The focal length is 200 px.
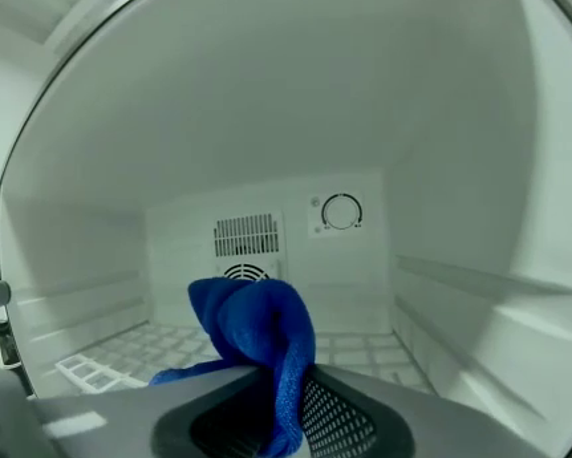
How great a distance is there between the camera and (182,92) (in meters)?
0.093

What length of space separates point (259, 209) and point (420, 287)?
0.192 m

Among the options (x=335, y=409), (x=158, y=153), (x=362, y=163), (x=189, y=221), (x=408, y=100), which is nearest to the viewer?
(x=335, y=409)

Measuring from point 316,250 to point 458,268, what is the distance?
0.157 meters

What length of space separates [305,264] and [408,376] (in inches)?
6.07

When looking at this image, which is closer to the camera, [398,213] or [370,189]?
[398,213]

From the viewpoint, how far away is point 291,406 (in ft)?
0.246

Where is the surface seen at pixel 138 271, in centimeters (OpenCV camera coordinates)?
(-22.8, 5.8, 26.5)

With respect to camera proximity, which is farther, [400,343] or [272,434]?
[400,343]

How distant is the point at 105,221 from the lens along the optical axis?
22.3cm

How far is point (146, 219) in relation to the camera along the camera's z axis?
28.8 centimetres

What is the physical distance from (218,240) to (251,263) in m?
0.057

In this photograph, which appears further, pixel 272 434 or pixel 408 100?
pixel 408 100

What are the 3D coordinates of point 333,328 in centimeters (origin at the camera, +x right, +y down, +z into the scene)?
(5.8, 11.8, 21.6)

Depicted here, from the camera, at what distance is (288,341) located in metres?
0.086

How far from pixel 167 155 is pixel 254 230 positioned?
128mm

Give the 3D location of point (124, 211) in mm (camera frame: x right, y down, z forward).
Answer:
(-237, -34, 253)

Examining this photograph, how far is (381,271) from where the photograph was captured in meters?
0.209

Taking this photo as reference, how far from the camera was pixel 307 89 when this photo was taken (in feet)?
0.336

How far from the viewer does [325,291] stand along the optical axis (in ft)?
0.731

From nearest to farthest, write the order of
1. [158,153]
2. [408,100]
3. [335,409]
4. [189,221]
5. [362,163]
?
[335,409], [408,100], [158,153], [362,163], [189,221]

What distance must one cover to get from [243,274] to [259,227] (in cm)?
6.1

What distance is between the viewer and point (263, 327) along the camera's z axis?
0.086m
